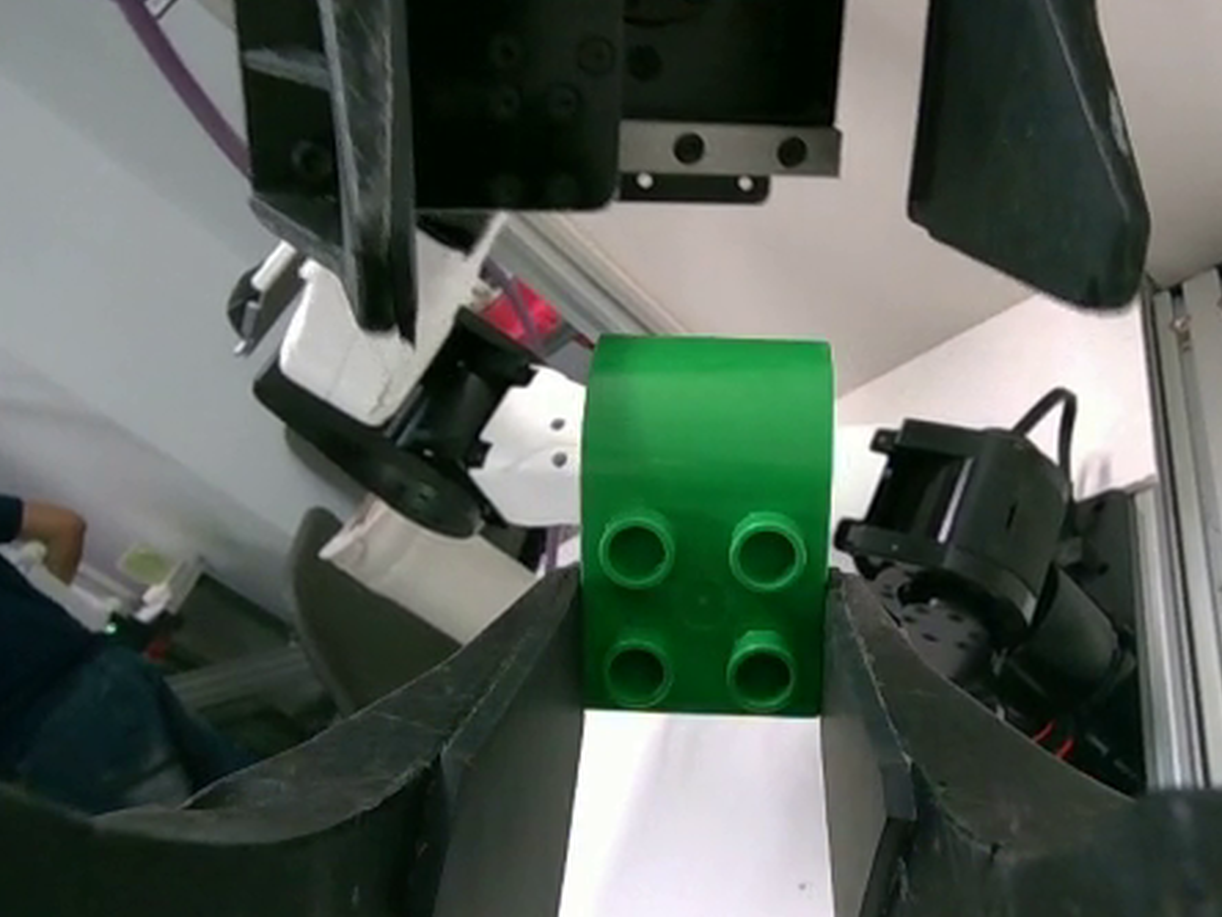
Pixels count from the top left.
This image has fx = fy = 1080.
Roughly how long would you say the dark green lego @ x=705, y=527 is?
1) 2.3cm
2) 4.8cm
2) 4.8cm
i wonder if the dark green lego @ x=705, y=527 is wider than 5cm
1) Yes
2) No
2) No
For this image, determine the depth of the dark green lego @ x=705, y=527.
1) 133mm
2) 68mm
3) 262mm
1) 133mm
